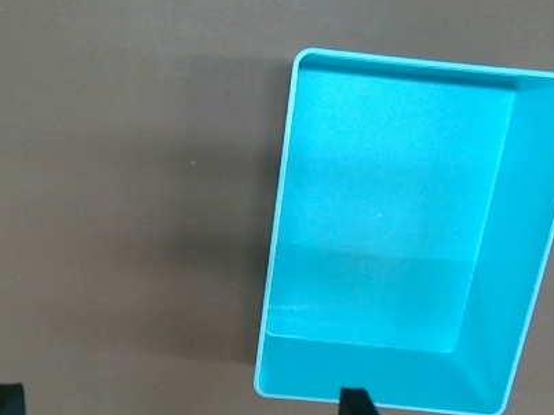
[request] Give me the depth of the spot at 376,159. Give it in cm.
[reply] 55.4
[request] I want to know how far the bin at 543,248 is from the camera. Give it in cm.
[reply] 48.4
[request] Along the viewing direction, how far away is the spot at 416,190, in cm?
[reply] 56.6
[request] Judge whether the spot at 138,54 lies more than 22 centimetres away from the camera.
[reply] yes
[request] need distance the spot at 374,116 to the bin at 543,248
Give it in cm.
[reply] 19.3
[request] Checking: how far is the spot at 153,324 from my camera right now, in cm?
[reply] 58.8
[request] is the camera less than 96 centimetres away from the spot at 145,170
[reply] yes
